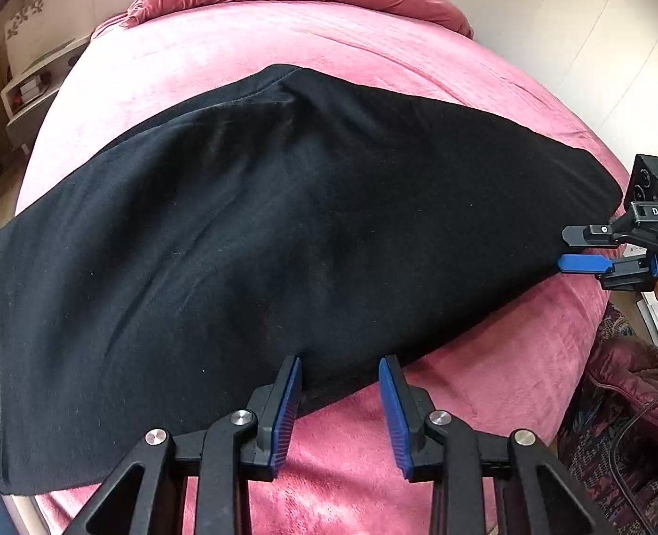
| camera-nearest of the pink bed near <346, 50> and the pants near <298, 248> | the pants |
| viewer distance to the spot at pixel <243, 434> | 6.7 cm |
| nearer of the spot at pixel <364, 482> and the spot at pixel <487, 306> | the spot at pixel <364, 482> |
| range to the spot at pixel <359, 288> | 14.1 cm |
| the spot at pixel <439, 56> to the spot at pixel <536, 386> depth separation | 32.7 cm |
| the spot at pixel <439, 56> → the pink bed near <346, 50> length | 26.5 cm |
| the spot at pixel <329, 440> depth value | 11.9 cm |
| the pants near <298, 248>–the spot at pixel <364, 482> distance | 12.0 cm |
